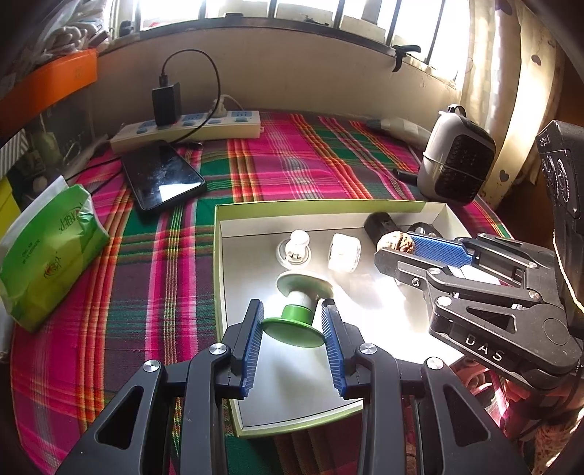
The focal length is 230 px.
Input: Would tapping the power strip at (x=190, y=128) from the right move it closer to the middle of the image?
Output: No.
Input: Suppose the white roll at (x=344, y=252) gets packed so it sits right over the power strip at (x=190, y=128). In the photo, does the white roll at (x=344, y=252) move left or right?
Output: Left.
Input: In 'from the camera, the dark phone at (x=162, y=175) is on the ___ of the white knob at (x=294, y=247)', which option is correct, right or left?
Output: Left.
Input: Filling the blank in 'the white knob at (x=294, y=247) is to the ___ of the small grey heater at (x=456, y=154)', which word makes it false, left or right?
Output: Right.
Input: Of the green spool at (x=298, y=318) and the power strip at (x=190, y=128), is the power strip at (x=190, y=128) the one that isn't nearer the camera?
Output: Yes.
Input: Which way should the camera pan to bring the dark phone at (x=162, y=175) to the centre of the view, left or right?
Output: Left.
